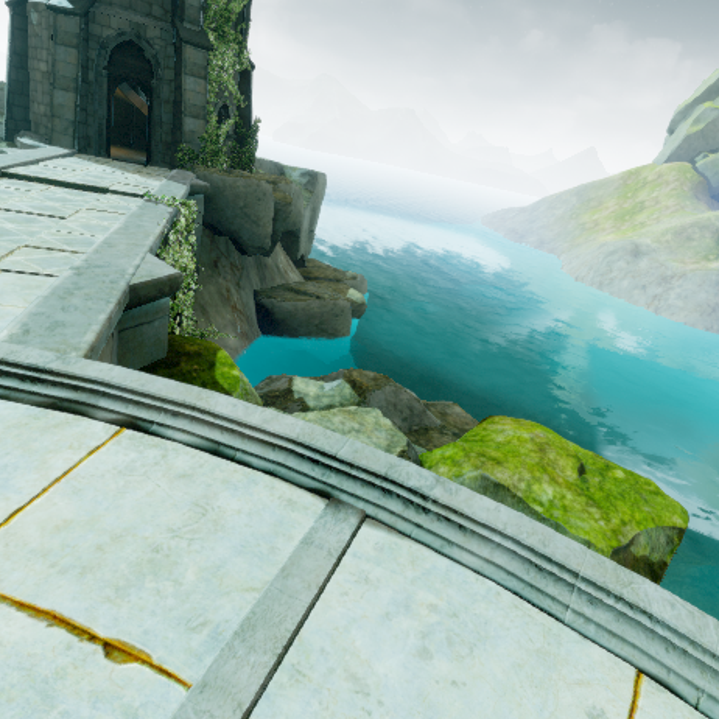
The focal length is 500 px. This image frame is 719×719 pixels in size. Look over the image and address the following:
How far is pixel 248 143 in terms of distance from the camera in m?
19.2

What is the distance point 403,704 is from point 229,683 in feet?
2.28

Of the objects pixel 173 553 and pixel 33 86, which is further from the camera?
pixel 33 86

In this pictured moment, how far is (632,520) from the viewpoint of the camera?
7104 millimetres

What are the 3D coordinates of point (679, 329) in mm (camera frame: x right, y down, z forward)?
(22304, -2139, 34064)

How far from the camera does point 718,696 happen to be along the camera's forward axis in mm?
2240

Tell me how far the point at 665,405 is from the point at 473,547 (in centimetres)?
3294

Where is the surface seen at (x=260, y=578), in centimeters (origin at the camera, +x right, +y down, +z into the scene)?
(-48, 106, 247)

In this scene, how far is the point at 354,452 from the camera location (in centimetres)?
325

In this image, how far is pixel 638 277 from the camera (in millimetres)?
38546

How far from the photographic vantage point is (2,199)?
8.52m

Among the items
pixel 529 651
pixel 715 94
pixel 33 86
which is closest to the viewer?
pixel 529 651

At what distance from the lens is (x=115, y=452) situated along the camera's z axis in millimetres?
3114

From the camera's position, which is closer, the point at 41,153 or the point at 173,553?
the point at 173,553

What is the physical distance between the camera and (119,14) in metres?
14.6

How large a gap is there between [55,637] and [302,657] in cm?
98

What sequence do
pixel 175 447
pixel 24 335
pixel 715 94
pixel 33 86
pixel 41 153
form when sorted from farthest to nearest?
pixel 715 94, pixel 33 86, pixel 41 153, pixel 24 335, pixel 175 447

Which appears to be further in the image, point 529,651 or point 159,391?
point 159,391

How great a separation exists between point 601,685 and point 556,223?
2585 inches

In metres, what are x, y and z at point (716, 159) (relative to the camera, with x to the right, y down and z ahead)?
(39.82, -22.30, 53.69)

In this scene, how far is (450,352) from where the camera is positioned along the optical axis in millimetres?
39079

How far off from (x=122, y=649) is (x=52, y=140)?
57.8 ft

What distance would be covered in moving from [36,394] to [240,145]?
18289 mm
